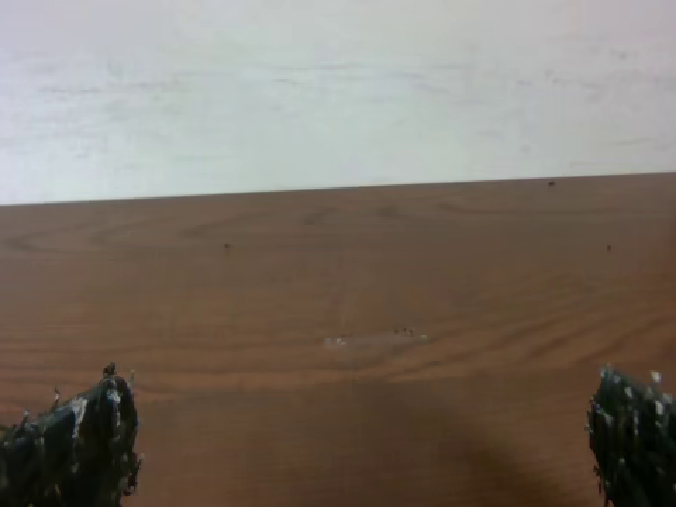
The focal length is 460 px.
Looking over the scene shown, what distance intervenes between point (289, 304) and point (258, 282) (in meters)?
0.048

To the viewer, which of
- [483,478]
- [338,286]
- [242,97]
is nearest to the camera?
[483,478]

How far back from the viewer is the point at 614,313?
0.376 meters

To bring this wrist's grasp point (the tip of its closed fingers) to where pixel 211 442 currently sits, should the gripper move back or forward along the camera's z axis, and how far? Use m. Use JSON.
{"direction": "forward", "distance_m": 0.191}

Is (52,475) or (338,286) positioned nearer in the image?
(52,475)

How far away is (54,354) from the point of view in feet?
1.179

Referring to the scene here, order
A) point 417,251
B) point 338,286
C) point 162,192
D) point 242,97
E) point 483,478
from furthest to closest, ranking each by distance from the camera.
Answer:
point 162,192 → point 242,97 → point 417,251 → point 338,286 → point 483,478

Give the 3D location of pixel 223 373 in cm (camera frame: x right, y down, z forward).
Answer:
(-8.3, 8.7, 33.5)

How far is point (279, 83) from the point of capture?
55.2 centimetres

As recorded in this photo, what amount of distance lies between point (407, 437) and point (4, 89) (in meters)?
0.583

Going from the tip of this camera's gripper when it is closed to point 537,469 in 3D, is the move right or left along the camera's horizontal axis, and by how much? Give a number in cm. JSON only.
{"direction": "right", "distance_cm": 11.3}

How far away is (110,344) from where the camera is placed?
1.203 ft

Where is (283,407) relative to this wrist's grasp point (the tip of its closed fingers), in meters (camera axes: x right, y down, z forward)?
(-0.039, 0.068, 0.211)

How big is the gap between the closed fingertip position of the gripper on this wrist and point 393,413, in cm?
21.9

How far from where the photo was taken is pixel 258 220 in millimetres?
546

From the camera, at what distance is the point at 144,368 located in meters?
0.342

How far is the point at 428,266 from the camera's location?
1.473ft

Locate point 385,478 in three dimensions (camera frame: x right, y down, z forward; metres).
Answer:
(0.027, 0.129, 0.261)

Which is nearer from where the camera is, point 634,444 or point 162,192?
point 634,444

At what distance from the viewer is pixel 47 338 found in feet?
1.228

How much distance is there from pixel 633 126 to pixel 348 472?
23.70 inches

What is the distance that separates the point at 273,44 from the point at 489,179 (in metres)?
0.334

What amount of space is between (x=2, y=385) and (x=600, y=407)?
38.8 centimetres

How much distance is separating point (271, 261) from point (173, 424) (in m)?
0.200

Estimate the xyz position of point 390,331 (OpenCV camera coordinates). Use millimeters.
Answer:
(43, 63, 368)

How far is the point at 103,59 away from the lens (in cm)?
52.6

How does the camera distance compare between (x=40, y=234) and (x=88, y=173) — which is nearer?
(x=40, y=234)
